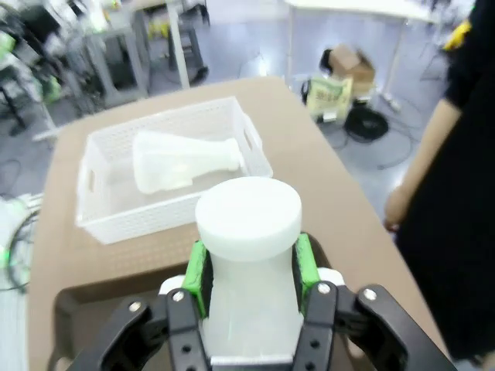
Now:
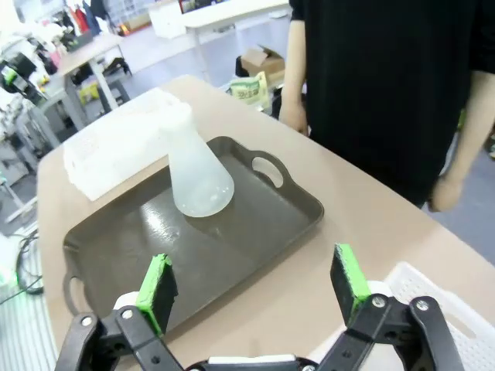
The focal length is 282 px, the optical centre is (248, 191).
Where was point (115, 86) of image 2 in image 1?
[188, 34]
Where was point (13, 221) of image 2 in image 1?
[40, 142]
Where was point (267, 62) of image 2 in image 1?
[357, 68]
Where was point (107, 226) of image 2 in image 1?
[114, 300]
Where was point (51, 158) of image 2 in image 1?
[76, 132]
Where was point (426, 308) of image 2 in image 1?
on the gripper
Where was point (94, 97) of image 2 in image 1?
[164, 36]
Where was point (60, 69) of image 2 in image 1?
[135, 1]
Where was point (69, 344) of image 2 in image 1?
on the gripper
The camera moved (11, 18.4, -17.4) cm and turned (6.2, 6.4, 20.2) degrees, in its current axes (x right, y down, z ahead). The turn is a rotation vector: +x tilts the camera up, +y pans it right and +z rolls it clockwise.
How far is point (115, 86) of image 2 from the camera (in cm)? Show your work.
Same point in image 1: (188, 34)
Lens distortion: too large to triangulate
Depth ≈ 261.9 cm
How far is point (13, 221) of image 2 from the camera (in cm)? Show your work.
Same point in image 1: (40, 142)
Lens distortion: too large to triangulate
Depth ≈ 189.4 cm
